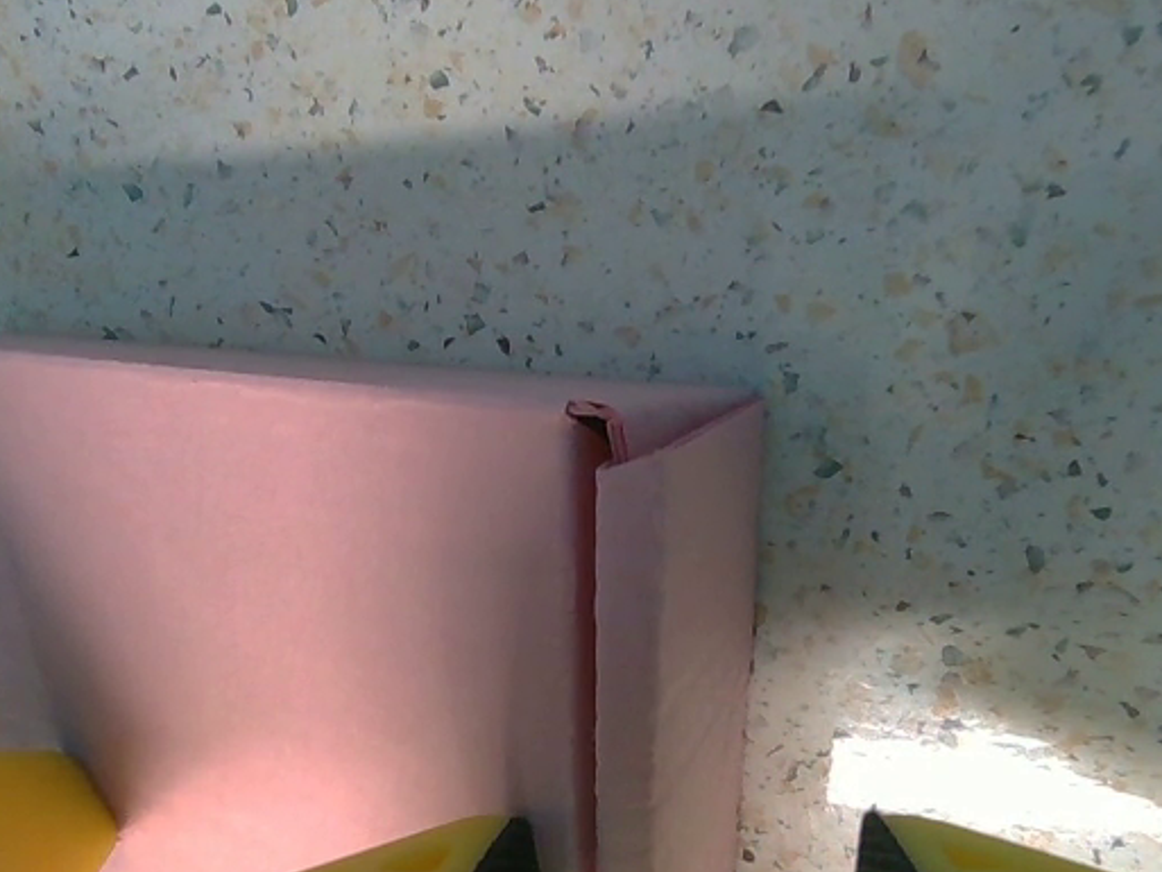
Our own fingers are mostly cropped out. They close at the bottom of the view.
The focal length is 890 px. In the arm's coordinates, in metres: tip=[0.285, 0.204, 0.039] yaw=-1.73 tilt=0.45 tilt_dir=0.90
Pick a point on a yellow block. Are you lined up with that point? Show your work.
Yellow block: at (35, 832)
Where the gripper would land: (693, 859)
Offset right in the picture ≈ -0.078 m
Offset up in the picture ≈ -0.004 m
Picture right, in the arm's axes = (cos(yaw), sin(yaw)) = (cos(-1.73), sin(-1.73)) = (-0.159, -0.987)
Picture up, in the arm's axes = (-sin(yaw), cos(yaw)) = (0.987, -0.159)
Move = offset right × picture right + offset up × picture up = -0.078 × (-0.159, -0.987) + (-0.004) × (0.987, -0.159) = (0.008, 0.078) m
Goal = tip + move = (0.285, 0.204) + (0.008, 0.078) = (0.293, 0.282) m
Distance to move = √(0.008² + 0.078²) = 0.078 m
Lined up (within 0.02 m)? 0.078 ≥ 0.02, so no
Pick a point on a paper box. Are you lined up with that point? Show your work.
Paper box: at (327, 610)
Where the gripper would land: (693, 859)
Offset right in the picture ≈ -0.039 m
Offset up in the picture ≈ 0.025 m
Picture right, in the arm's axes = (cos(yaw), sin(yaw)) = (cos(-1.73), sin(-1.73)) = (-0.159, -0.987)
Picture up, in the arm's axes = (-sin(yaw), cos(yaw)) = (0.987, -0.159)
Move = offset right × picture right + offset up × picture up = -0.039 × (-0.159, -0.987) + 0.025 × (0.987, -0.159) = (0.031, 0.035) m
Goal = tip + move = (0.285, 0.204) + (0.031, 0.035) = (0.316, 0.239) m
Distance to move = √(0.031² + 0.035²) = 0.047 m
Lined up (within 0.02 m)? 0.047 ≥ 0.02, so no
